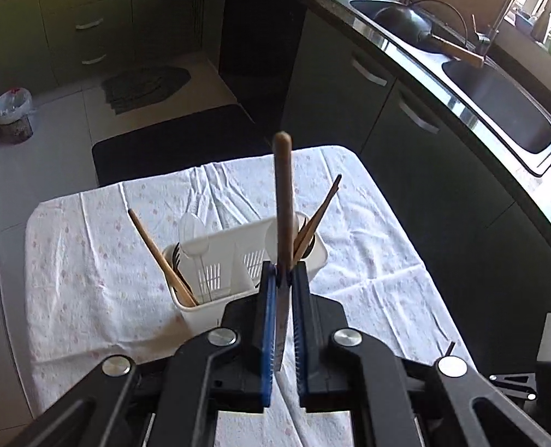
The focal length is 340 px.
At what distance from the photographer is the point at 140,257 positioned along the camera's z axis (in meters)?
0.446

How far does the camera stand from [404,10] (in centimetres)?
86.2

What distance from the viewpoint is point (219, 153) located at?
150.0 cm

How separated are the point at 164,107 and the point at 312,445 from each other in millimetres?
1672

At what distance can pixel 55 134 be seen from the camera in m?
1.419

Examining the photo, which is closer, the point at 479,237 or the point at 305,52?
the point at 479,237

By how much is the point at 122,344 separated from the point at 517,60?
1.339 metres

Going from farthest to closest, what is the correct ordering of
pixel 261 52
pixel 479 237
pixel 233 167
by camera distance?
pixel 261 52 > pixel 479 237 > pixel 233 167

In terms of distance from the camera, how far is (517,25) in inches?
29.83

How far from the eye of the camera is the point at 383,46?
736mm

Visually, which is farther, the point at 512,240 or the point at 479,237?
the point at 479,237

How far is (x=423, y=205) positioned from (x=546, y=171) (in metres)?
0.343

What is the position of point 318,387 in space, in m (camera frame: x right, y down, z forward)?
(0.009, 0.037, 0.068)

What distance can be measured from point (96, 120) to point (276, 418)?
1662 mm

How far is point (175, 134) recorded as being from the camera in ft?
5.018

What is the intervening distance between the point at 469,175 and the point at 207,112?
1.343 meters

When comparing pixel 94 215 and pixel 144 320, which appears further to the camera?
pixel 94 215

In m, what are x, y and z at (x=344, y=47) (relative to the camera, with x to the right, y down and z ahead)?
(0.196, -0.492, 0.840)

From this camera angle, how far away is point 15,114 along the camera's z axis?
1.220m

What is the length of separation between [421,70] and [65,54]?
167.8 cm

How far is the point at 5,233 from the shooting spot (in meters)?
1.104

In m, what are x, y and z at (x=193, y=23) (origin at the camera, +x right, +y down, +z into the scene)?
(-0.479, -1.124, 1.625)

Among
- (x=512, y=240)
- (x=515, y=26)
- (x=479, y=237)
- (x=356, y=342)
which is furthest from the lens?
(x=515, y=26)
